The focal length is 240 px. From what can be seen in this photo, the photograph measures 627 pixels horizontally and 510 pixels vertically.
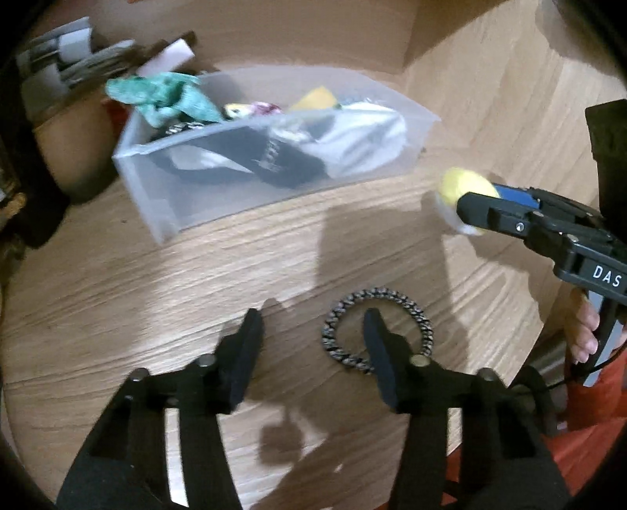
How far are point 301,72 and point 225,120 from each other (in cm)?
15.9

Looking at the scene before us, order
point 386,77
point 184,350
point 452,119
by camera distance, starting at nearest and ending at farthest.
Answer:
point 184,350 < point 452,119 < point 386,77

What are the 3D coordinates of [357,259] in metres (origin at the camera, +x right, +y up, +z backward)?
(0.030, -0.003, -0.162)

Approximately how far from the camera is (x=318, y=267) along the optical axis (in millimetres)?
155

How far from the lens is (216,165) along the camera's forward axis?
0.421 feet

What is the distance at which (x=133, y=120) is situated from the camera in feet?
0.359

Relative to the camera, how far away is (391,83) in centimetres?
41.8

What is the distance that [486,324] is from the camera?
14.2cm

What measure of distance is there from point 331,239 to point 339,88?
234 millimetres

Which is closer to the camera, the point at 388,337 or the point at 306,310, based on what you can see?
the point at 388,337

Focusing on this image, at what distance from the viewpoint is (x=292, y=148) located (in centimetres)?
14.9

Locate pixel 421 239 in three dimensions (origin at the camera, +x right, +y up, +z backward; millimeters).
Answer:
(89, 12, -182)

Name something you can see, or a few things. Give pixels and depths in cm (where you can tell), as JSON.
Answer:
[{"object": "braided black-and-white hair tie", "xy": [331, 331]}, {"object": "ball", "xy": [463, 192], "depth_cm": 11.6}, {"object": "brown mug", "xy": [75, 149]}, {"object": "bin", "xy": [165, 184], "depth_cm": 11.7}]

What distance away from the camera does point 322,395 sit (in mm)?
109

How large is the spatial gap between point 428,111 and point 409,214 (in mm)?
109

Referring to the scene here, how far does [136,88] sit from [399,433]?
26.3cm

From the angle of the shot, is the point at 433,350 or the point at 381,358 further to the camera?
the point at 433,350

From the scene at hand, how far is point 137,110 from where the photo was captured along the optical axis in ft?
0.386
